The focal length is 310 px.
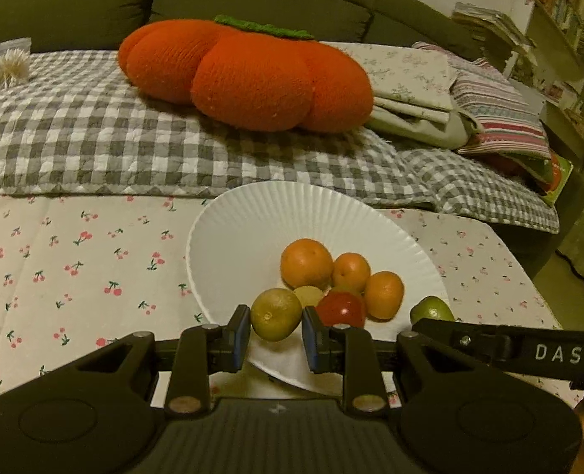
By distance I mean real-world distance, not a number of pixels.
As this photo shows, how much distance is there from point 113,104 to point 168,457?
0.358 meters

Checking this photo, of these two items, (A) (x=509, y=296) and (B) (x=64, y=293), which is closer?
(B) (x=64, y=293)

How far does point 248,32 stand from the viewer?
327 millimetres

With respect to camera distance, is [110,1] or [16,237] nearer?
[16,237]

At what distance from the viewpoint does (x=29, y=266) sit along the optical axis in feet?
0.609

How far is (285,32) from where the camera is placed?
0.355 meters

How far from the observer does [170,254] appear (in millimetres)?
240

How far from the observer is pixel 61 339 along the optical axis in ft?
0.518

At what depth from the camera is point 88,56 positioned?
47.8 centimetres

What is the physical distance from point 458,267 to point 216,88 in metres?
0.345

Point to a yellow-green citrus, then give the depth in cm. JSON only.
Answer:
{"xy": [275, 319], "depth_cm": 14.7}

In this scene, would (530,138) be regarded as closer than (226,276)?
No

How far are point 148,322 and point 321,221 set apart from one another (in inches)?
7.20

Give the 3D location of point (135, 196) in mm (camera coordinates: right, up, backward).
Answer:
(-153, 40, -277)

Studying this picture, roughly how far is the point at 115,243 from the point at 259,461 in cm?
24.0

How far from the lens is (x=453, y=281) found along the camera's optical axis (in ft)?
1.080

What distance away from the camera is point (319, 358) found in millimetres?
102

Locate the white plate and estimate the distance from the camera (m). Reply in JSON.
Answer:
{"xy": [239, 226], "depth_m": 0.252}

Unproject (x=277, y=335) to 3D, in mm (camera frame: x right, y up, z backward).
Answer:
(-7, -48, -147)
